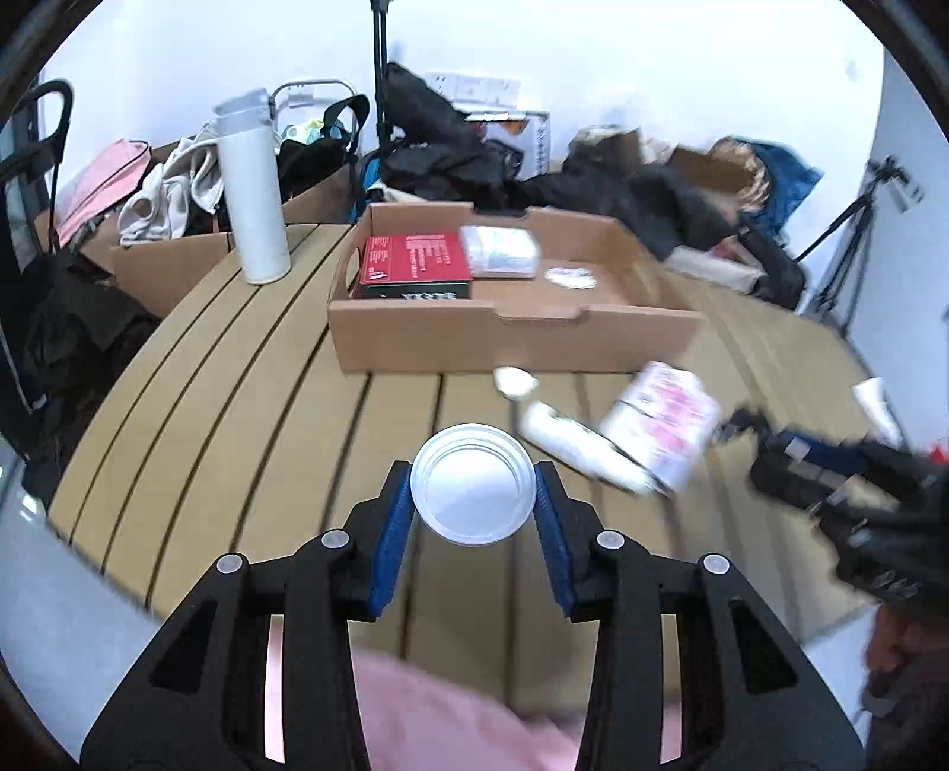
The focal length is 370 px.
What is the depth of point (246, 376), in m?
0.28
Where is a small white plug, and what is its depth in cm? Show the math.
Location: (515, 380)
Endpoints: (494, 370), (529, 393)
Apparent size = √((529 - 494)² + (393 - 370)²) = 42 px
Actual size ≈ 3.4 cm
Distance from the camera = focal length × actual size / apparent size = 370 × 3.4 / 42 = 30.0 cm
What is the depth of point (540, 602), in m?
0.18
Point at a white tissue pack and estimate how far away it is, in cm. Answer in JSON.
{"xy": [502, 249], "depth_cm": 37.0}
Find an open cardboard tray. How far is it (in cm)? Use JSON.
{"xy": [510, 344], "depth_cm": 28.1}
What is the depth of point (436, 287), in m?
0.33
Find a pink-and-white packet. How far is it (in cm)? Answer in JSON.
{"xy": [659, 421], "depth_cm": 25.7}
